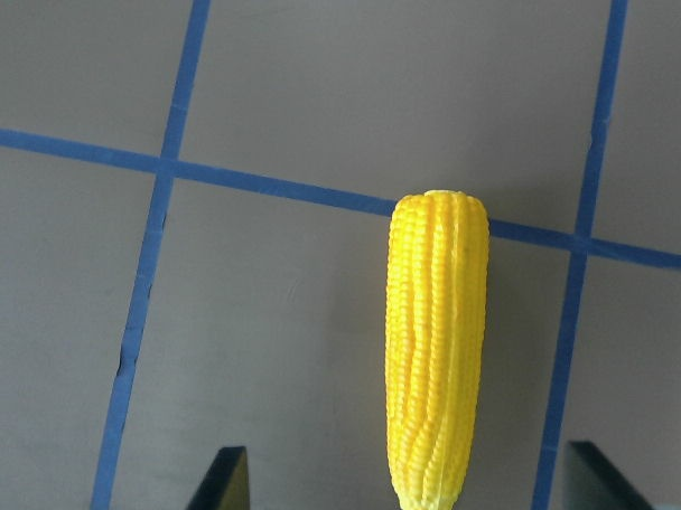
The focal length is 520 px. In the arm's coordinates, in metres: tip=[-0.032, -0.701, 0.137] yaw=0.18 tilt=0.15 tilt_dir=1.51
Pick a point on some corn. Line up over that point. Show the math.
Corn: at (439, 226)
Going straight down, the gripper lands at: (375, 381)
Gap right in the image ≈ 0.029 m
Gap up in the image ≈ 0.082 m
Image right, in the arm's axes = (cos(yaw), sin(yaw)) = (cos(0.18), sin(0.18)) = (0.984, 0.179)
Image up, in the arm's axes = (-sin(yaw), cos(yaw)) = (-0.179, 0.984)
Move = gap right × image right + gap up × image up = 0.029 × (0.984, 0.179) + 0.082 × (-0.179, 0.984) = (0.014, 0.086) m
Goal = tip + move = (-0.032, -0.701) + (0.014, 0.086) = (-0.018, -0.615) m
Distance to move = √(0.014² + 0.086²) = 0.087 m
Lined up to begin with (within 0.02 m)? 0.087 ≥ 0.02, so no
